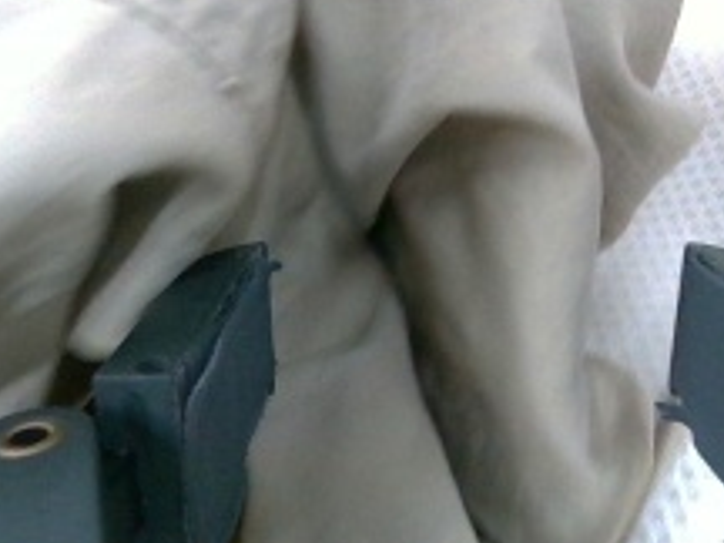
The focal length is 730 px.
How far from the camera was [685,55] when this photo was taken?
20.1 cm

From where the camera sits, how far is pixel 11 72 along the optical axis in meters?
0.077

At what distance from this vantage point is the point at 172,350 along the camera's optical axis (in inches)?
2.84

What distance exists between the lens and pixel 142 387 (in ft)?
0.223

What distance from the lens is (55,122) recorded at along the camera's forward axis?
76mm

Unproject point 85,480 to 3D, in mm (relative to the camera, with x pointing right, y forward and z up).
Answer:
(-22, 60, -17)

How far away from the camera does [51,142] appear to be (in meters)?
0.076

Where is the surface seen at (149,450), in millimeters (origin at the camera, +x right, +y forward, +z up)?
(-19, 68, -16)

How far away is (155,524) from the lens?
0.068 meters

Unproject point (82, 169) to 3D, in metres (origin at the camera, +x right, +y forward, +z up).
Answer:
(-0.029, 0.077, 0.011)

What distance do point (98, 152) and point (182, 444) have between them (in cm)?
3.2

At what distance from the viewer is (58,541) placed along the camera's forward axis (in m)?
0.055

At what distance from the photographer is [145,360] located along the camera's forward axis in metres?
0.071
